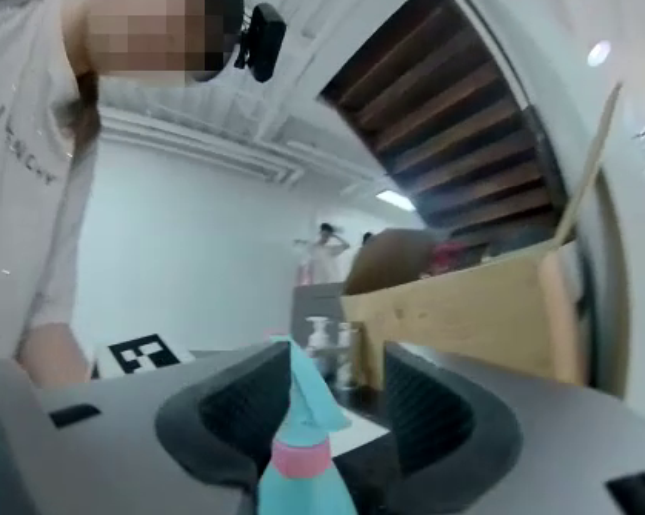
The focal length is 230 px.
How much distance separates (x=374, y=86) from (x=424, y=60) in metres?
0.420

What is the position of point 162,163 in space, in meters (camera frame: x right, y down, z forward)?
(-1.802, -1.004, 2.192)

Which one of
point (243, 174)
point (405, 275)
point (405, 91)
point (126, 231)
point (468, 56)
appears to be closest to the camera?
point (405, 275)

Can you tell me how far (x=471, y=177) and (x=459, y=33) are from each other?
3.671ft

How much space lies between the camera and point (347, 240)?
10.774 feet

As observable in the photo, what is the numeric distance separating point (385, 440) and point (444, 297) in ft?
0.882

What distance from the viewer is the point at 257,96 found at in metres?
1.799

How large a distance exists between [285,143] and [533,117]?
2320 millimetres

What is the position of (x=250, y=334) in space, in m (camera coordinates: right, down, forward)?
(-0.784, 0.841, 2.450)

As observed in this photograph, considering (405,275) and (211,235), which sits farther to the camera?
(211,235)

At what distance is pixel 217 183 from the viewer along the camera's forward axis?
98.51 inches

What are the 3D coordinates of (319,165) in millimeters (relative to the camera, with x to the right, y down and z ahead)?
(-41, -1024, 2451)

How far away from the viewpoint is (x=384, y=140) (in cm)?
181.1

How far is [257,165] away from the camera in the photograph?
8.017 feet

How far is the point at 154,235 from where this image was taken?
2100 millimetres

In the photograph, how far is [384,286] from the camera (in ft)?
2.421

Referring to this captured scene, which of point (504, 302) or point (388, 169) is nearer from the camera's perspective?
point (504, 302)

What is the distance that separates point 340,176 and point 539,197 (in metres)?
2.034

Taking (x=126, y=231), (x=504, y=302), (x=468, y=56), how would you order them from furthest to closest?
(x=126, y=231) > (x=468, y=56) > (x=504, y=302)

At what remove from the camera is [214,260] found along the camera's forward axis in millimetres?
2389

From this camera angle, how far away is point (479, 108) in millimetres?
1256

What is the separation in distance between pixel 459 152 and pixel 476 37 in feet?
2.852

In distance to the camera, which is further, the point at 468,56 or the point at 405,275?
the point at 468,56
